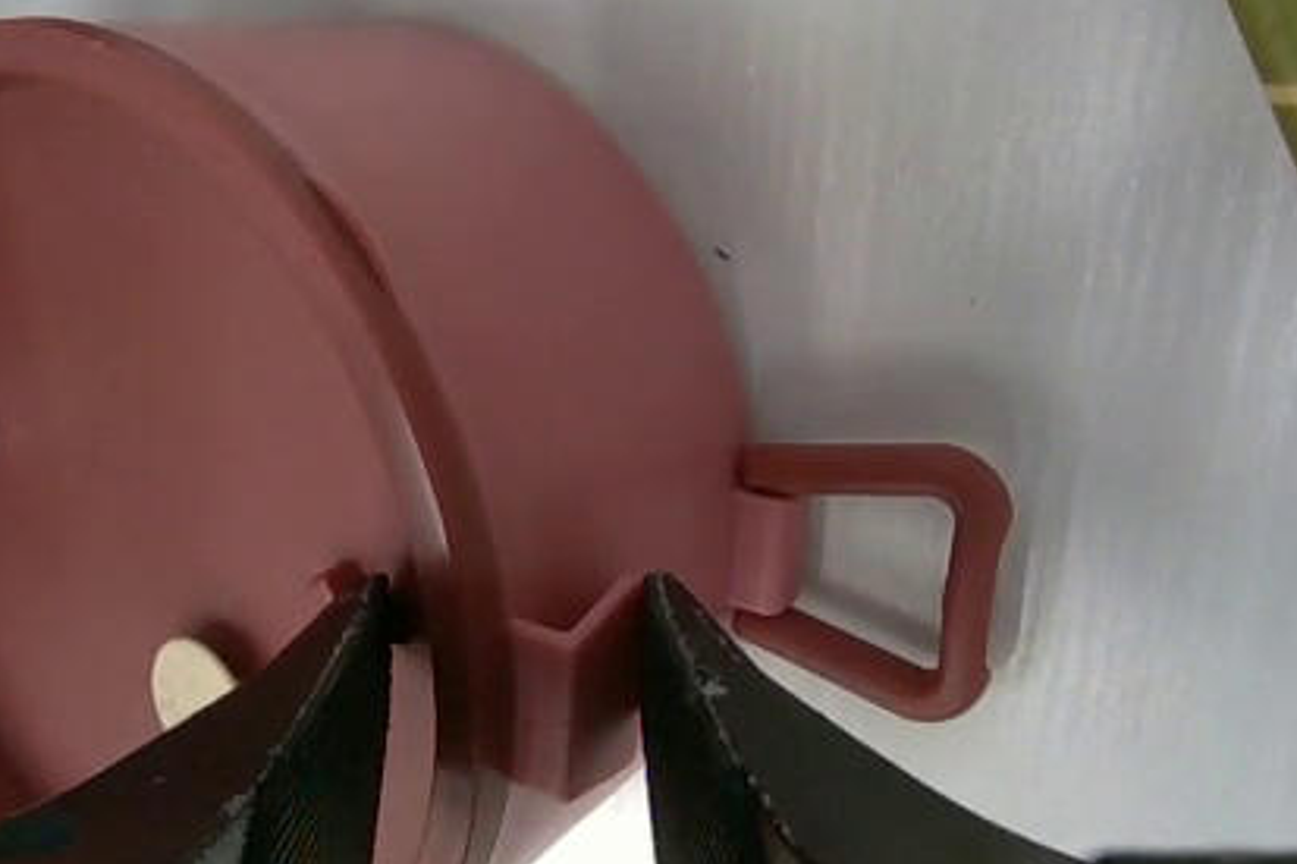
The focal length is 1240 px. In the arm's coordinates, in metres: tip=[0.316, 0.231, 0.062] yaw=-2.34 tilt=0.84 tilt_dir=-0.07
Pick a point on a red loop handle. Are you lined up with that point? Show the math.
Red loop handle: pixel (931, 692)
Going straight down, the gripper lands at: (511, 595)
Gap right in the image ≈ 0.039 m
Gap up in the image ≈ -0.020 m
Image right, in the arm's axes = (cos(yaw), sin(yaw)) = (cos(-2.34), sin(-2.34)) = (-0.696, -0.718)
Image up, in the arm's axes = (-sin(yaw), cos(yaw)) = (0.718, -0.696)
Move = gap right · image right + gap up · image up = 0.039 · (-0.696, -0.718) + (-0.020) · (0.718, -0.696) = (-0.042, -0.014) m
Target = tip + move = (0.316, 0.231) + (-0.042, -0.014) = (0.274, 0.217) m
Distance to move = √((-0.042)² + (-0.014)²) = 0.044 m
Lined up (within 0.02 m)? 0.044 ≥ 0.02, so no
